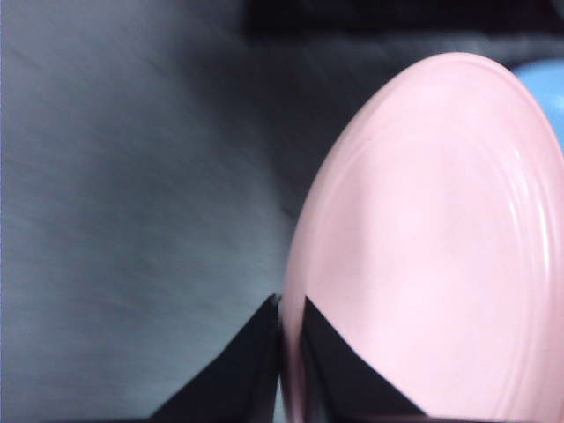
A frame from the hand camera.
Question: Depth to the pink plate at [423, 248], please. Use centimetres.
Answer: Approx. 18.5 cm.

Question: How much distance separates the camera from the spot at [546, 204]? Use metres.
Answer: Approx. 0.222 m.

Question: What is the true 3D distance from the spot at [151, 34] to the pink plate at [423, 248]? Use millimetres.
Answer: Approx. 202 mm.

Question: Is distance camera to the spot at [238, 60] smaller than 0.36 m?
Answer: Yes.

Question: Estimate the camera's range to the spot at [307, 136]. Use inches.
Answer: Approx. 10.2 in.

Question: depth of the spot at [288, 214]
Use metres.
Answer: Approx. 0.255 m.

